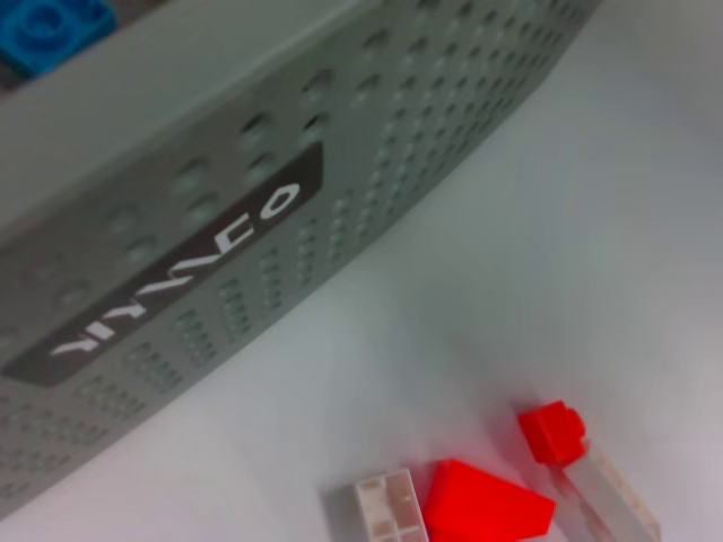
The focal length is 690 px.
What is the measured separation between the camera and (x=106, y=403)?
143mm

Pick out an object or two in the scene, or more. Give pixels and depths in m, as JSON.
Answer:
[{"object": "small white block", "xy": [382, 508], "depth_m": 0.190}]

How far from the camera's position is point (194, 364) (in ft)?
0.550

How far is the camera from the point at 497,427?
0.209m

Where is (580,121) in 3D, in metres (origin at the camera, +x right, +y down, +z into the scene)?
(0.079, -0.054, 0.241)

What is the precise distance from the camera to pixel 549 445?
19.6 centimetres

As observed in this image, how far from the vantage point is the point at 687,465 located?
0.693ft

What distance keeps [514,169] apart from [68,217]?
0.184m

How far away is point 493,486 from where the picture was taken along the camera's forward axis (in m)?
0.191

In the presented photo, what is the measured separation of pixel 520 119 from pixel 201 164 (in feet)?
0.580

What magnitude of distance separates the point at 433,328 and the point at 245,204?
0.397 ft

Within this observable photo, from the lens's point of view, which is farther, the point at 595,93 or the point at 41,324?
the point at 595,93

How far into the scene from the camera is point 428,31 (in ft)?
0.333

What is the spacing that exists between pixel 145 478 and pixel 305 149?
0.130 meters

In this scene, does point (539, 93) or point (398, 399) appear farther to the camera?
point (539, 93)

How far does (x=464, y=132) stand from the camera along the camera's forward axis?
7.14 inches

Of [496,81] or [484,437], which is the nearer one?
[496,81]

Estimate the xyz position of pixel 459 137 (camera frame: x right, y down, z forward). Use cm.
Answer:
(2.7, -3.6, 17.9)
